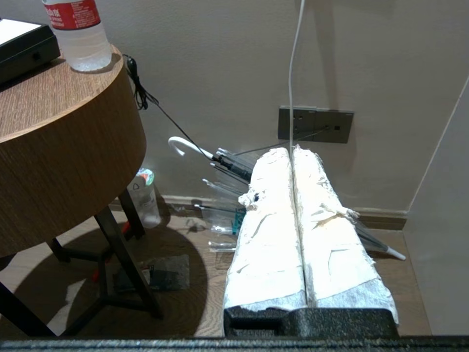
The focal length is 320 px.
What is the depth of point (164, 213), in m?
1.041
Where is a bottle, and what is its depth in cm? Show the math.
Location: (73, 26)
Edge pixels: (57, 39), (101, 24)
Span in the image = √((101 - 57)² + (39 - 24)²) = 46 px
Actual span ≈ 6.5 cm
Distance from the camera = focal length × actual span / span in the image = 320 × 6.5 / 46 = 45.2 cm
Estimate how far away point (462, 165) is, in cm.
66.5
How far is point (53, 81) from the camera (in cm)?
45.9
